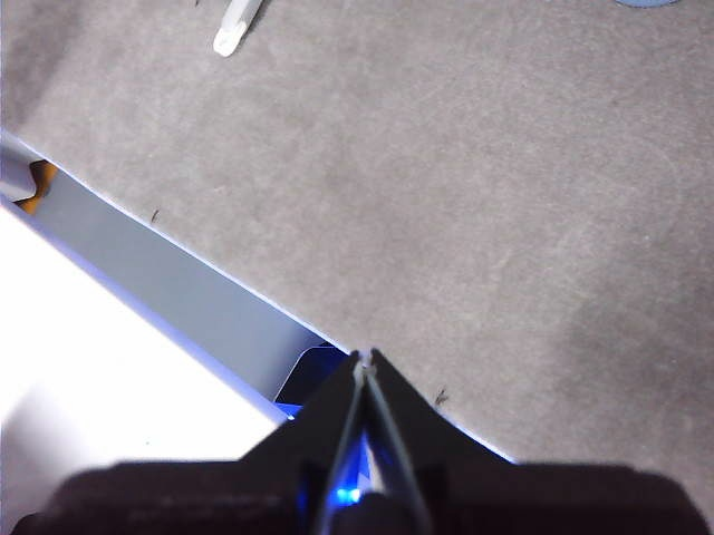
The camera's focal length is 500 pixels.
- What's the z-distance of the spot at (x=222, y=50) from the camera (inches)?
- 13.4 inches
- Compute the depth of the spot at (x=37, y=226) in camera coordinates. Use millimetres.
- 389 millimetres
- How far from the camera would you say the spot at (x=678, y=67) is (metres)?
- 0.234 metres
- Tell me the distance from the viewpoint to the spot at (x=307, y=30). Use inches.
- 12.6 inches
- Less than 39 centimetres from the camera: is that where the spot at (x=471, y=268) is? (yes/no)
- yes
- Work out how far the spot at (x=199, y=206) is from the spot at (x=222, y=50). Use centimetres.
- 11.0 centimetres
